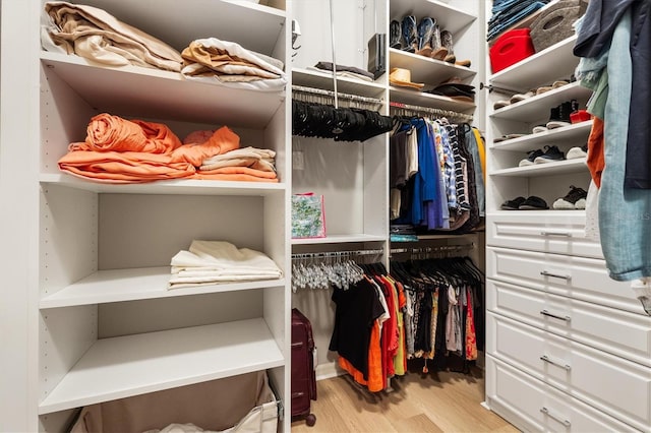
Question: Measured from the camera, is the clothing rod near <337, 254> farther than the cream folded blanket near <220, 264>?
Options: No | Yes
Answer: Yes

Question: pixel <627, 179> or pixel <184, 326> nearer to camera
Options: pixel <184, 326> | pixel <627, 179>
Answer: pixel <627, 179>

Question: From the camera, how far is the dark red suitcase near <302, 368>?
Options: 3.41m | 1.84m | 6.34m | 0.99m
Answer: 1.84m

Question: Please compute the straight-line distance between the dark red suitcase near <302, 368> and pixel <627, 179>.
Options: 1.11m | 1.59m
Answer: 1.59m

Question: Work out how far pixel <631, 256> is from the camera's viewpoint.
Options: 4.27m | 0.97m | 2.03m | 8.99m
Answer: 0.97m

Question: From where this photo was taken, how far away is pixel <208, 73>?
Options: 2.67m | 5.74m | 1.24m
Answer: 1.24m

